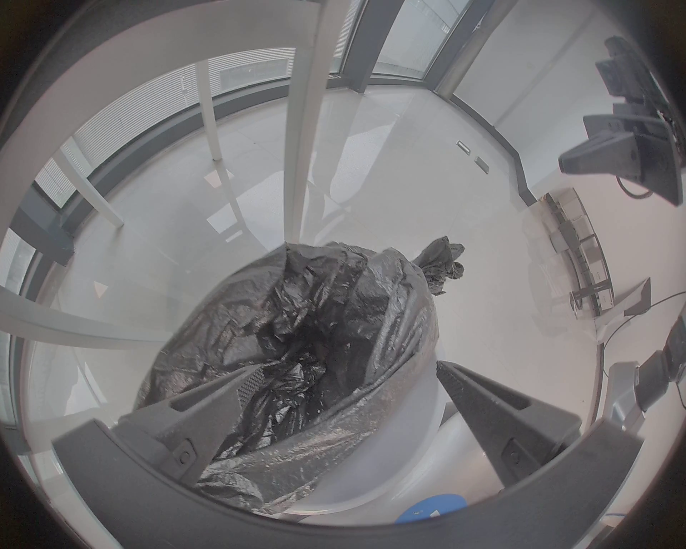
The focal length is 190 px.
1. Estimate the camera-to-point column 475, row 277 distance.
About 52.2 cm
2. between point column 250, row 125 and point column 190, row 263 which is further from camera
Point column 250, row 125
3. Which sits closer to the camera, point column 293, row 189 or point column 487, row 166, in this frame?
Point column 293, row 189
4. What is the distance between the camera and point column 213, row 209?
About 37.2 cm
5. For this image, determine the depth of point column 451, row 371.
About 7.7 cm
